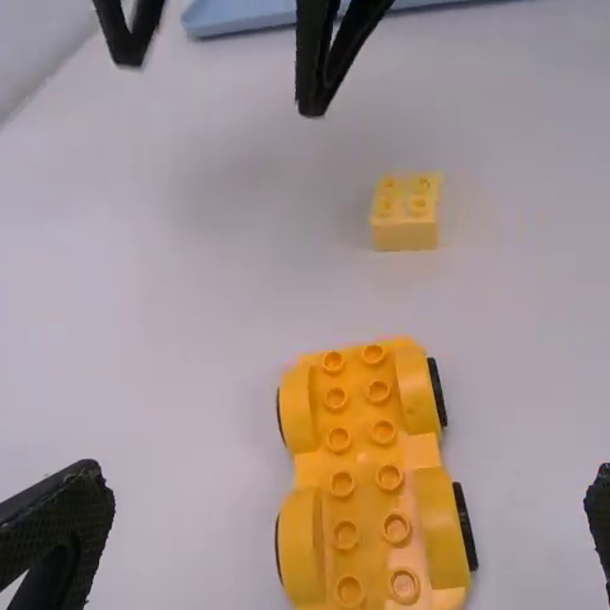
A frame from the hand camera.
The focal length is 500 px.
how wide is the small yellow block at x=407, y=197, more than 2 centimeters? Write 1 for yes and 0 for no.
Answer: 1
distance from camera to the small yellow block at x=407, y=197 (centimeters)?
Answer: around 24.4 centimeters
